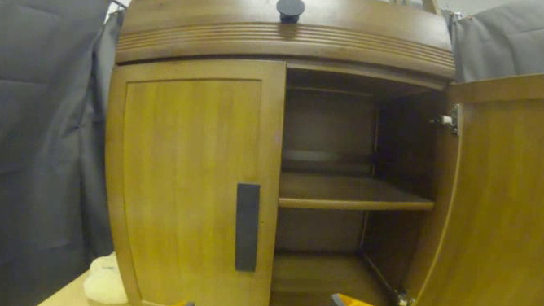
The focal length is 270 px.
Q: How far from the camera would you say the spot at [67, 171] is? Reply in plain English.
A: That's 39.9 inches.
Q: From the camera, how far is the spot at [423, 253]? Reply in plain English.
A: About 16.5 inches.
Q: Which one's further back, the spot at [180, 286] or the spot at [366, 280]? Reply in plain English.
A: The spot at [366, 280] is the farther one.
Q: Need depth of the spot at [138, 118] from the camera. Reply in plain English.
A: 16.1 inches from the camera.
